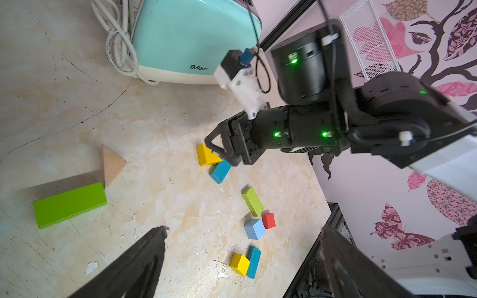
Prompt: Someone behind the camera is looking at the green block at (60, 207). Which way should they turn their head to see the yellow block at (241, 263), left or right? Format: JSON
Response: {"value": "right"}

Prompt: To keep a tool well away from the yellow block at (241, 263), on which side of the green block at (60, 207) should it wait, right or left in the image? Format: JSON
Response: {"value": "left"}

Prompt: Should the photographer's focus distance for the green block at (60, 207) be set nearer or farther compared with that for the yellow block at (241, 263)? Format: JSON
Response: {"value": "nearer"}

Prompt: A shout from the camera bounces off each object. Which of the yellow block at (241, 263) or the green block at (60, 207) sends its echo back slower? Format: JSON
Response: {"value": "the yellow block"}

